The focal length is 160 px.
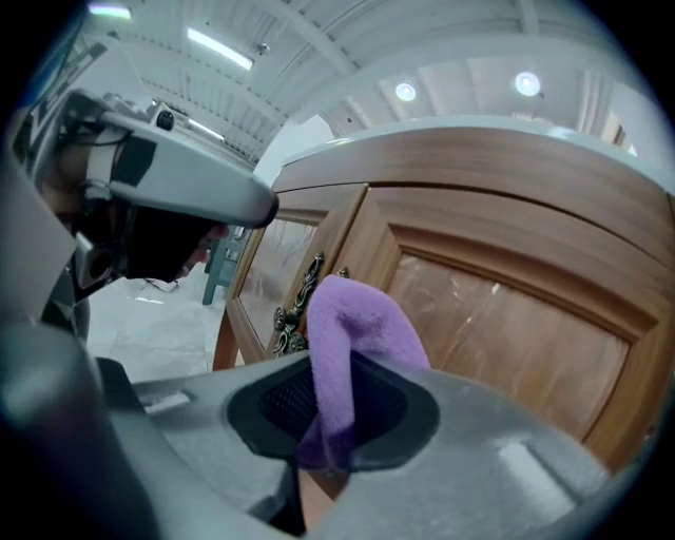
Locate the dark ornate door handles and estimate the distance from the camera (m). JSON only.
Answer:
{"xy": [299, 302], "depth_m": 0.154}

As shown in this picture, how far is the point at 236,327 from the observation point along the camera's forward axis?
0.838 feet

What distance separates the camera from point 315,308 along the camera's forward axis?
0.294ft

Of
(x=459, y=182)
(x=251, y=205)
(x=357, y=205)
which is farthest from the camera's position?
(x=357, y=205)

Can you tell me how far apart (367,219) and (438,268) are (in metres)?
0.070

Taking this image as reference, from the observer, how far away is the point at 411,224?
105 millimetres

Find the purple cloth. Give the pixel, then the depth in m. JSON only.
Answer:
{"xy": [354, 327], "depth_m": 0.090}

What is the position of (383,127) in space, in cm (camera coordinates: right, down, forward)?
(5.4, -17.8, 15.3)

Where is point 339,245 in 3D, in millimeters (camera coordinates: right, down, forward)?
(-1, -24, 146)

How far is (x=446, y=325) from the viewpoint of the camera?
0.268ft

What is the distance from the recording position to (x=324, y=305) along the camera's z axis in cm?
9.0

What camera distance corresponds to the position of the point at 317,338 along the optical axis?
0.266 feet

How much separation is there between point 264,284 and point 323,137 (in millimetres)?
4536

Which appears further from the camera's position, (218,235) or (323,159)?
(323,159)

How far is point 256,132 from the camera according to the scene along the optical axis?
10.133 ft

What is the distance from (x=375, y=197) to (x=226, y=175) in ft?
0.379

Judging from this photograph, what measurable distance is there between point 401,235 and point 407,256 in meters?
0.016

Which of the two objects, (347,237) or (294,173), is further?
(294,173)

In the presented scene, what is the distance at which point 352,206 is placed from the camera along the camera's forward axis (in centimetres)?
14.8
